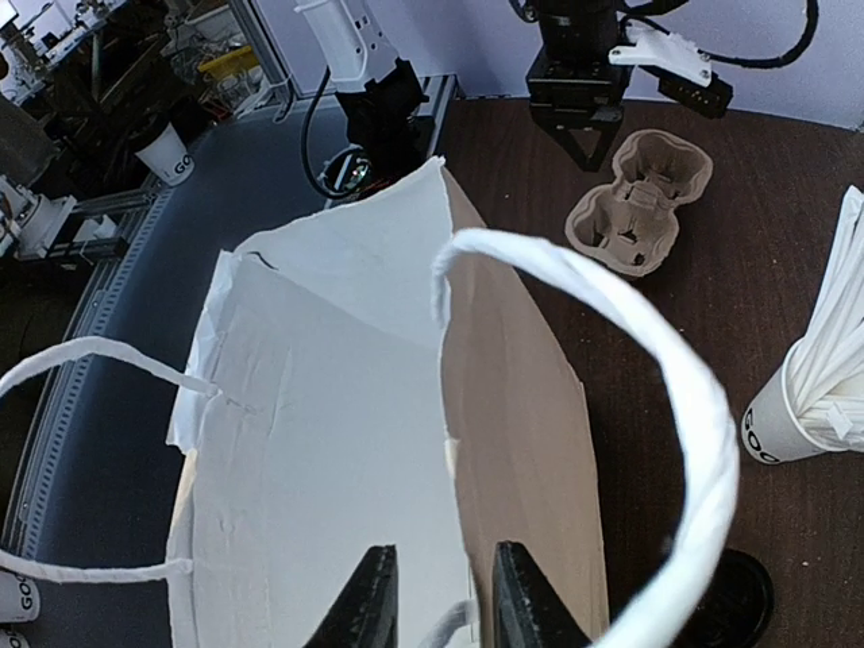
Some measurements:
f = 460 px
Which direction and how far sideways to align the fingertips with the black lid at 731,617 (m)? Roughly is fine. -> To line the gripper up with the black lid at 731,617, it needs to move 0.22 meters right.
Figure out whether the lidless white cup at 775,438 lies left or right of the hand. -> The lateral correction needed for the lidless white cup at 775,438 is to the right.
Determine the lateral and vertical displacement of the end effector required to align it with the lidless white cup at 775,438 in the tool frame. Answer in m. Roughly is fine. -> The sideways and vertical offset from the gripper's axis to the lidless white cup at 775,438 is 0.25 meters right and 0.10 meters down.
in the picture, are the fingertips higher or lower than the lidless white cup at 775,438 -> The fingertips are lower in the picture.
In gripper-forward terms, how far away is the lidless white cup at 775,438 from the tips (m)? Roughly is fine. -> In the gripper's forward direction, the gap from the tips to the lidless white cup at 775,438 measures 0.15 meters.
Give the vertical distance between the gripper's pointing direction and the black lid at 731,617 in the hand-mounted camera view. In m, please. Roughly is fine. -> The TCP, moving up or down in the tool frame to center on the black lid at 731,617, needs to go 0.22 meters down.
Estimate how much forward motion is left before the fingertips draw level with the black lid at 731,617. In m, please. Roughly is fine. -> The forward distance from the fingertips along the gripper's axis to the black lid at 731,617 is 0.08 meters.
